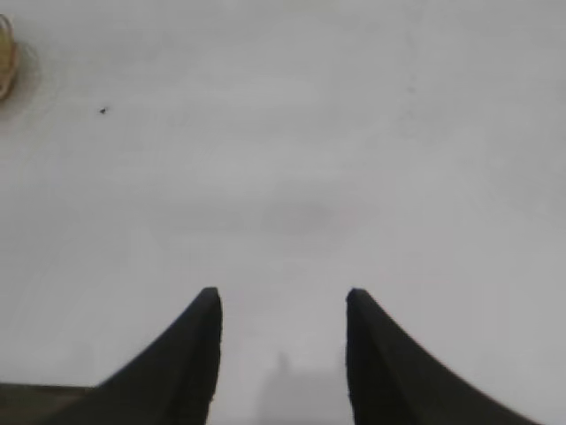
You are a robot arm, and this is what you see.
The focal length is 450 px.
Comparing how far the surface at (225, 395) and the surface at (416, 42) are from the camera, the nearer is the surface at (225, 395).
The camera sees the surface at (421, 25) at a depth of 15.7 inches.
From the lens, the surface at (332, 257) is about 12.8 inches away.
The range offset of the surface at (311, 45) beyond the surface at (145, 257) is 2.6 inches.
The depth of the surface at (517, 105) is 14.3 inches.
